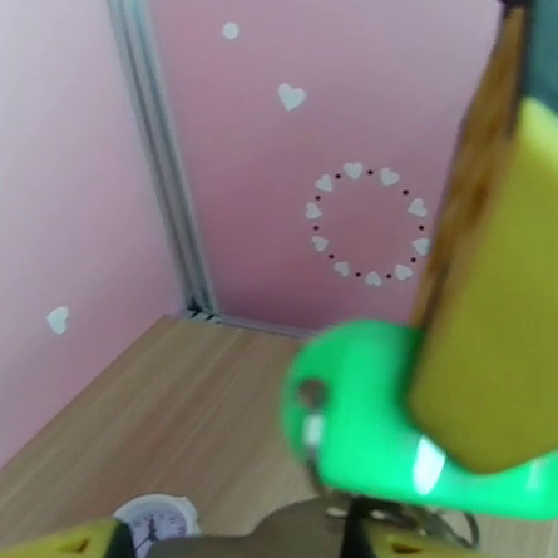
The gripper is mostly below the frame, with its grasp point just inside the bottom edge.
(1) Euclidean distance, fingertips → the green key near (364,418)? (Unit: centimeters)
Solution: 4.4
